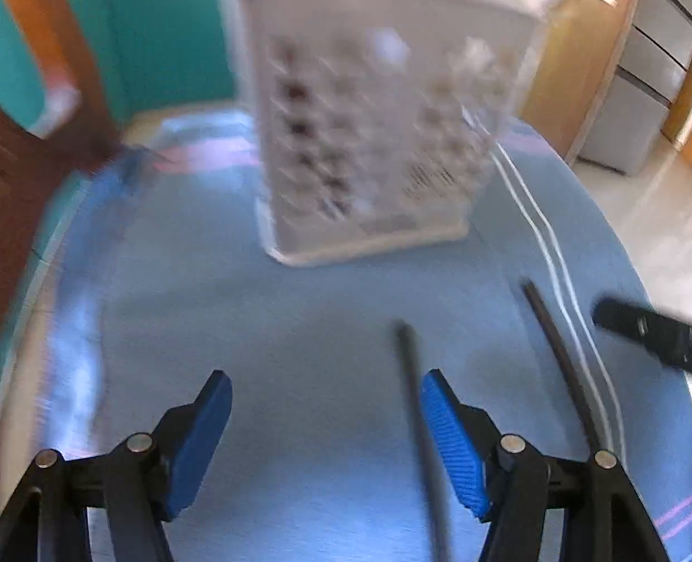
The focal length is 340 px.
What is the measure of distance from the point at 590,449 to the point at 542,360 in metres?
0.059

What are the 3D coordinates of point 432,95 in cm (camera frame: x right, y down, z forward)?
(3.6, -7.5, 12.2)

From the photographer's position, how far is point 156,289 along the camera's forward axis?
16.4 cm

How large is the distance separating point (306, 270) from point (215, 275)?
0.050 m

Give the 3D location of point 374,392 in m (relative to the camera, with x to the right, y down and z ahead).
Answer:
(0.013, 0.050, 0.150)

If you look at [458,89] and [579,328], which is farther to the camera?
[579,328]

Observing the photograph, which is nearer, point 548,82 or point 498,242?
point 498,242

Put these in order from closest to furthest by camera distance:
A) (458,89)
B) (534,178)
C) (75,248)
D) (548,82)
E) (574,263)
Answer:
(458,89), (75,248), (574,263), (534,178), (548,82)

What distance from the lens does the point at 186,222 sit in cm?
19.2

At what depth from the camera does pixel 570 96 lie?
0.595m

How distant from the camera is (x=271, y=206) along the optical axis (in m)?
0.154

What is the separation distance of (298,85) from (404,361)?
127 millimetres

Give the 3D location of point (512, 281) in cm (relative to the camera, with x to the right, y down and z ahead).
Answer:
(10.0, 0.0, 19.1)

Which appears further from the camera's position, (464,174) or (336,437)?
(464,174)

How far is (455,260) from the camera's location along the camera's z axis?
0.648 ft

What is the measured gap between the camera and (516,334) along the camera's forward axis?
0.559 ft

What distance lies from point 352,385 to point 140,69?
1.228 m

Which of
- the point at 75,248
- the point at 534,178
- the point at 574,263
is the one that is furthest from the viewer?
the point at 534,178

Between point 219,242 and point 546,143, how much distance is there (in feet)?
1.012

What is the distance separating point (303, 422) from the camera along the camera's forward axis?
0.454 feet

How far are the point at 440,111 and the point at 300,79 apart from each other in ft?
0.199

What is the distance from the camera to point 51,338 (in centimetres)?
13.6

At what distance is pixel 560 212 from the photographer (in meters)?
0.225
